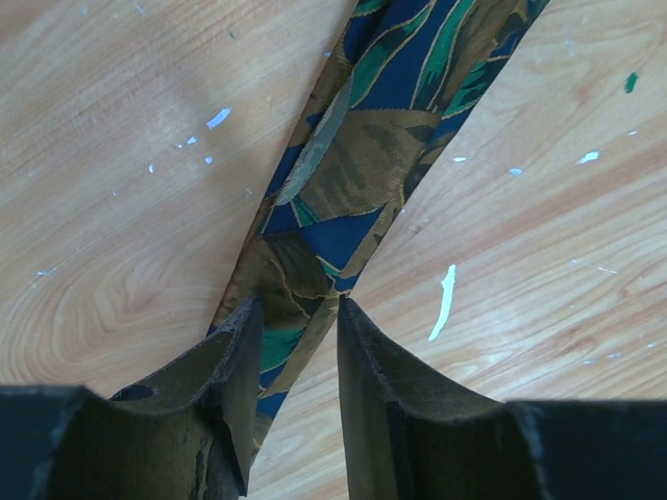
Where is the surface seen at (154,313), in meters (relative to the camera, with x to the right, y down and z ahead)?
(-0.065, 0.023, 0.159)

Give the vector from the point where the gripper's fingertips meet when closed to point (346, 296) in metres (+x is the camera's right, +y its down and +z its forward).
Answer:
(0.016, -0.003, 0.004)

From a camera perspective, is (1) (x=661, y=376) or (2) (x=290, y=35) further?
(1) (x=661, y=376)

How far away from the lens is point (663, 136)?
0.162m

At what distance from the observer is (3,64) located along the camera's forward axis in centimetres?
11.9

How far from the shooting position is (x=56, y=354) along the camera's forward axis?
159 millimetres

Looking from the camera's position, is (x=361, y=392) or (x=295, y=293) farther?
(x=295, y=293)

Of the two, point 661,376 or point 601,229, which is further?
point 661,376

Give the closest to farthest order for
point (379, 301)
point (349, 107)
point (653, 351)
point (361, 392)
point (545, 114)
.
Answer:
1. point (361, 392)
2. point (349, 107)
3. point (545, 114)
4. point (379, 301)
5. point (653, 351)

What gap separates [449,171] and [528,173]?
29 millimetres

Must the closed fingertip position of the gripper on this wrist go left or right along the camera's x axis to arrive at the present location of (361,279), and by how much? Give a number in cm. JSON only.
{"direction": "right", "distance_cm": 2.1}

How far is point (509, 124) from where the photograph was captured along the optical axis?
0.151 meters

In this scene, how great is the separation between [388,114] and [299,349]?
3.25 inches

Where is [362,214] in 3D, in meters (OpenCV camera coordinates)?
(0.008, -0.011, 0.136)

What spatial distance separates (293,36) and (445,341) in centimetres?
12.6

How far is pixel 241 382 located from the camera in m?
0.084

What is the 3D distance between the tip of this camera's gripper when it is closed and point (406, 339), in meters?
0.054

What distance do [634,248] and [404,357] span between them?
0.432 feet

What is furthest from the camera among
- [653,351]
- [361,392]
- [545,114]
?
[653,351]

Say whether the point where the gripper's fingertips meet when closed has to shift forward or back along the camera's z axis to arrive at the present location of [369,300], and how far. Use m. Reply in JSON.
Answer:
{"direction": "forward", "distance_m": 0.022}

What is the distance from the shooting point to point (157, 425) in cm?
4.2

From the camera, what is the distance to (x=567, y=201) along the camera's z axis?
0.546 feet

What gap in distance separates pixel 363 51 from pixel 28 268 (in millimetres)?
128

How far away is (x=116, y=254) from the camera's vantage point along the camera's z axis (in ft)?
0.484

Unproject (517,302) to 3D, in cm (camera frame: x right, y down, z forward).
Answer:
(7.2, 2.1, 18.2)

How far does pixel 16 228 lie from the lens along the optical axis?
0.138 metres

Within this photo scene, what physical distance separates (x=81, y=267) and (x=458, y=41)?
0.447 feet
